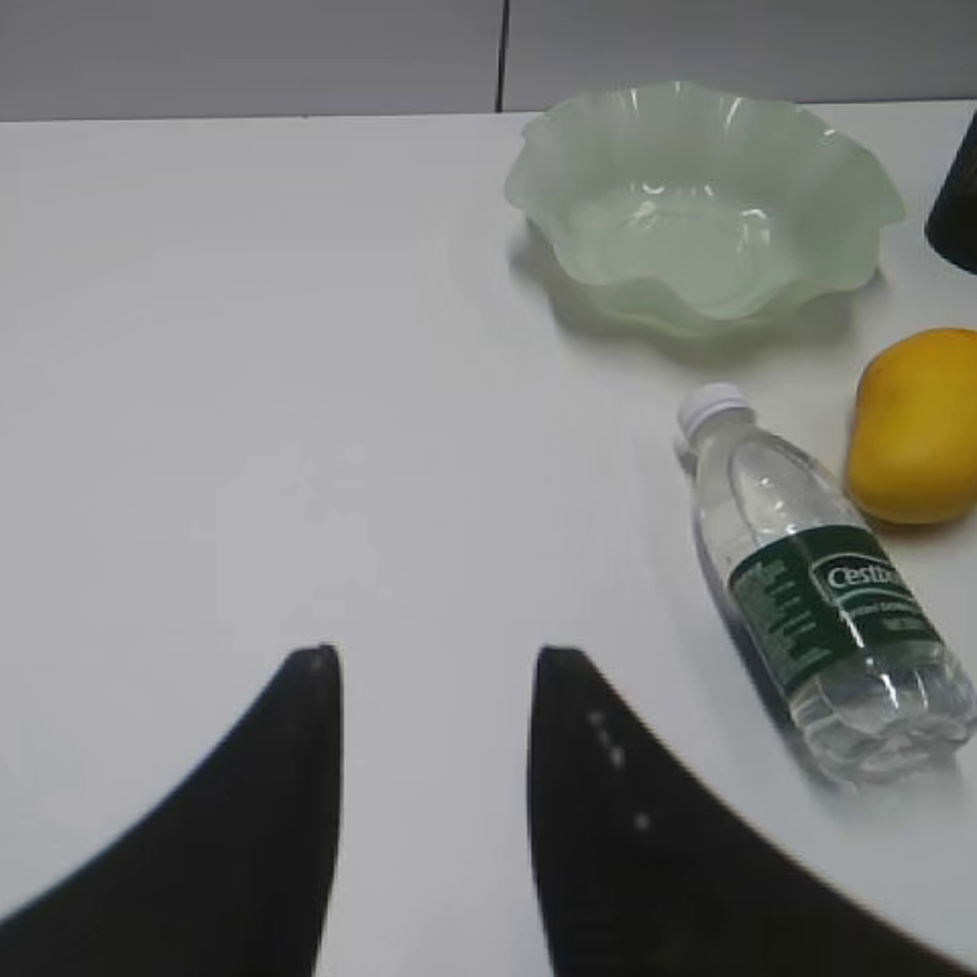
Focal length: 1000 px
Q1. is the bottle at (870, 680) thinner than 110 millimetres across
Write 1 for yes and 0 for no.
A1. 1

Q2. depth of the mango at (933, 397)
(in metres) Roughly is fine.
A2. Around 0.44 metres.

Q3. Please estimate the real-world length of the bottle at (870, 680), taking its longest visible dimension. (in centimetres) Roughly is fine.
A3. Maybe 18 centimetres.

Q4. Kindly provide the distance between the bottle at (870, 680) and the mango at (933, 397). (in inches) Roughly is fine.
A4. It comes to 6 inches.

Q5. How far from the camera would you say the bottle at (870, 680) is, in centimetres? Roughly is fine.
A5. It's roughly 35 centimetres from the lens.

